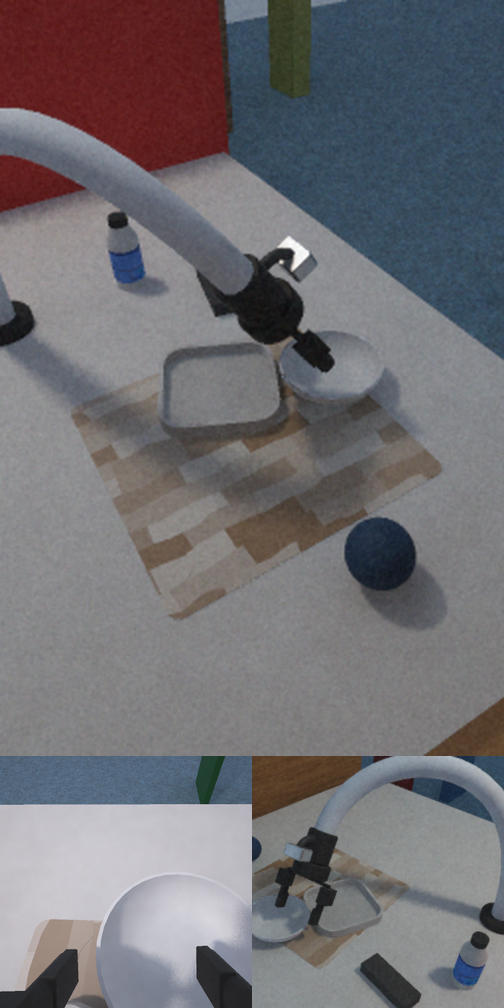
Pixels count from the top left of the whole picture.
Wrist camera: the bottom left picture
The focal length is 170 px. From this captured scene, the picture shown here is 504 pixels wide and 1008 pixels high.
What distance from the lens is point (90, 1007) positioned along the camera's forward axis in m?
0.14

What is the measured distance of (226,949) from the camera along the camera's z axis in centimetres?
15.0

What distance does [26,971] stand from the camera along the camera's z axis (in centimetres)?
16.3

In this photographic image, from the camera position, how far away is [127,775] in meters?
1.61

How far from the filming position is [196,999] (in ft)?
0.45

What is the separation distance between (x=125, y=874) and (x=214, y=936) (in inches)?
4.49

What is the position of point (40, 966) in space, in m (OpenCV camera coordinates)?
(-0.078, 0.077, 0.164)

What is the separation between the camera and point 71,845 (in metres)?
0.24

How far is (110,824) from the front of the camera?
0.26m

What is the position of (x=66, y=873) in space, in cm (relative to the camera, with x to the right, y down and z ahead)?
(-7.3, -1.1, 21.9)

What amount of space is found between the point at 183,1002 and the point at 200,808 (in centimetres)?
25.1

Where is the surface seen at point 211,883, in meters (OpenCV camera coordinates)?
(0.078, 0.002, 0.155)

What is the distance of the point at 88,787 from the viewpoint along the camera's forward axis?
1556 mm

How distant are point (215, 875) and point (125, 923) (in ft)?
0.39

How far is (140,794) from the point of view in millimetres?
1445
